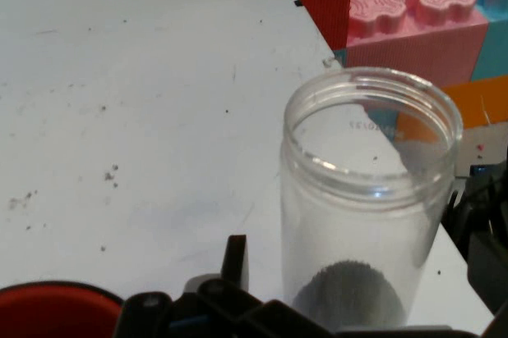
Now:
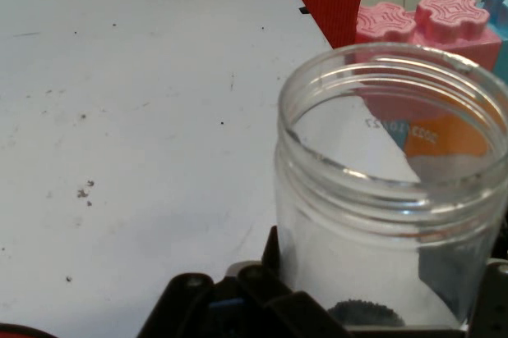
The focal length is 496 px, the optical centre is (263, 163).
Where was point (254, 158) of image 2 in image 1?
[256, 143]
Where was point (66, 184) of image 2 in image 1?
[93, 168]
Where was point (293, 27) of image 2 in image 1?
[288, 20]
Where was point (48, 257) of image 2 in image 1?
[84, 231]
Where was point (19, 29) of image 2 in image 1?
[37, 27]
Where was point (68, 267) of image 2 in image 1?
[102, 238]
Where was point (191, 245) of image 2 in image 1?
[204, 219]
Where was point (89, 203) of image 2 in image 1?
[115, 185]
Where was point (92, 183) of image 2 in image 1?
[116, 167]
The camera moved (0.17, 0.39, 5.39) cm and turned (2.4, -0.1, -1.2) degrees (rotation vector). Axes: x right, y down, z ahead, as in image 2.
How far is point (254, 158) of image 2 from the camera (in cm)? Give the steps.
In image 1: (256, 143)
Lens distortion: small
Without the rotation = (256, 143) rotated by (-2.4, 0.1, 1.2) degrees = (257, 164)
Shift in y = 164 - 158 = 6 px, too small to triangulate
Estimated depth: about 38.1 cm
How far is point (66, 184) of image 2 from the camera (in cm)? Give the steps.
In image 1: (93, 168)
Lens distortion: small
Without the rotation = (93, 168) rotated by (-2.4, 0.1, 1.2) degrees = (93, 185)
Shift in x = 93 - 66 = 27 px
Pixels from centre = 93 - 263 = -170 px
Depth = (focal length * move right - pixels from centre * move ahead) / shift = (496 * 0.17 - (-170) * 5.39) / 27 = (84.32 - (-916.3)) / 27 = 1000.62 / 27 = 37.1 cm
